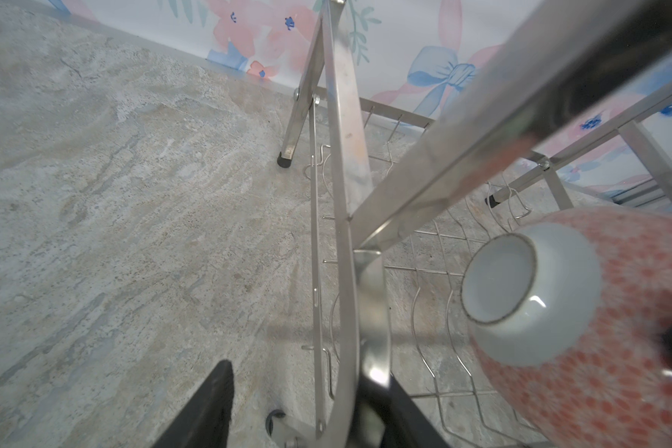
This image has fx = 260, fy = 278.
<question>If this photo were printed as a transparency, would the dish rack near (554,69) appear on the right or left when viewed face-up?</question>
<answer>Right</answer>
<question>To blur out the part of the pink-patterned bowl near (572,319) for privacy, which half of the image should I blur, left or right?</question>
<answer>Right</answer>
